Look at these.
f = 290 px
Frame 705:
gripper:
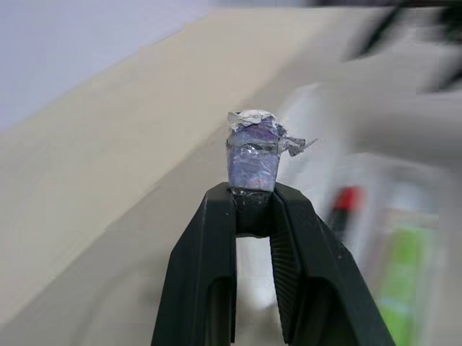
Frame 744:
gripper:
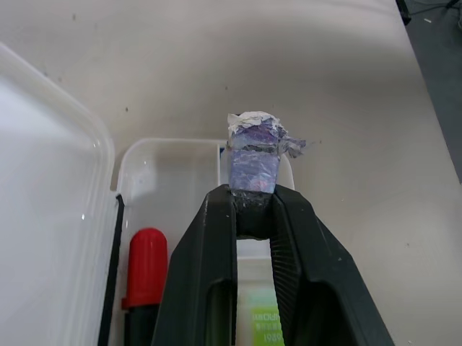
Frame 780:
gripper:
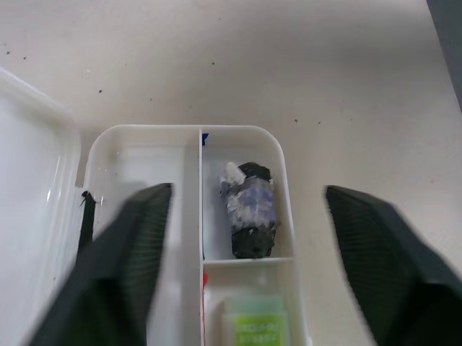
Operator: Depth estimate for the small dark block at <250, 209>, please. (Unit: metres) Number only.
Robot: 0.127
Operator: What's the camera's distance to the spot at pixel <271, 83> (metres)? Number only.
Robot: 0.167
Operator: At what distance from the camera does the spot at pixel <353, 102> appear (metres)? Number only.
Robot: 0.168
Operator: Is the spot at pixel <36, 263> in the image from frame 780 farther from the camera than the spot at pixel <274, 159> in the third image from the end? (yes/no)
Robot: yes
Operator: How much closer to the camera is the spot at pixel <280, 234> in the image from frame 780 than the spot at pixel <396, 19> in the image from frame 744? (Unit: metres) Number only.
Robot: 0.111
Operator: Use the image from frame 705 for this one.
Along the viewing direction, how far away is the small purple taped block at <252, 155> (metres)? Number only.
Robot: 0.090
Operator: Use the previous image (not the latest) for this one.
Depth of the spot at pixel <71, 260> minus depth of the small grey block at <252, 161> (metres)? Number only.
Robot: 0.040
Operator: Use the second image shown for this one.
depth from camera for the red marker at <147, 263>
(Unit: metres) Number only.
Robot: 0.128
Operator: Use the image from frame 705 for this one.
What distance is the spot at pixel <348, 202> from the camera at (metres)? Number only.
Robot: 0.264
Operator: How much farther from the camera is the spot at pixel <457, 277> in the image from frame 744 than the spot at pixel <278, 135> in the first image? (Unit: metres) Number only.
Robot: 0.051
